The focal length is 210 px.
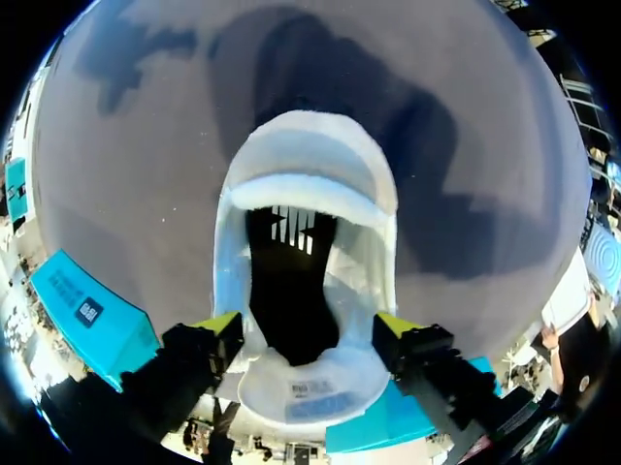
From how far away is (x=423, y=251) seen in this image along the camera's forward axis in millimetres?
184

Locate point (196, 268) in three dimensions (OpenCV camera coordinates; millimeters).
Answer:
(-123, 34, 199)

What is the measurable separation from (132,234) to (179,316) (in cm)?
13.4

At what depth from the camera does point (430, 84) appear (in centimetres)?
11.4

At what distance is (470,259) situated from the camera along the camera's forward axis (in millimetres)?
188

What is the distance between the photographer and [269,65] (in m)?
0.12

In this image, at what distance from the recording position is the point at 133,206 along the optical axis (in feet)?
0.55

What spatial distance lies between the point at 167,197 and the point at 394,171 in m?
0.21

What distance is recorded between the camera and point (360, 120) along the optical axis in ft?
0.44

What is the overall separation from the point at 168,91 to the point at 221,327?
0.20 metres

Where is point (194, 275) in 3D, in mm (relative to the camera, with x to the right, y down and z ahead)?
(-129, 43, 203)

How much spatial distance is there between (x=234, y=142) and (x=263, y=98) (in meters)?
0.04

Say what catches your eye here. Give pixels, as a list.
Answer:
- white shoe (310,174)

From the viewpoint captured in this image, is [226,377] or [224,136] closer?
[224,136]

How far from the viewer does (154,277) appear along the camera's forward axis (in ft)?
0.69

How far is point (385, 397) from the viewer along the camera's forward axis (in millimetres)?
241

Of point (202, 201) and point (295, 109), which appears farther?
point (202, 201)
